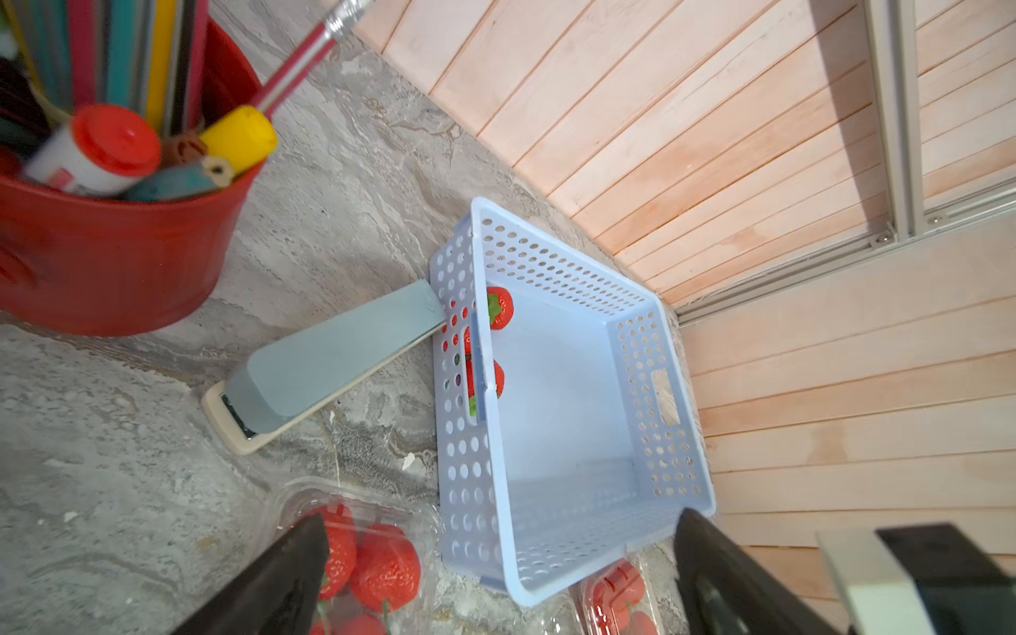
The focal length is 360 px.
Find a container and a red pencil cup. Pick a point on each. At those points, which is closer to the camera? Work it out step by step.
Container: pixel (573, 470), depth ≈ 37.4 cm
Red pencil cup: pixel (107, 268), depth ≈ 12.4 cm
Depths: 12.4 < 37.4
Answer: red pencil cup
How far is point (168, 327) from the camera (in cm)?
18.8
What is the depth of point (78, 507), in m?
0.15
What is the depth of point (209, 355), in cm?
19.6
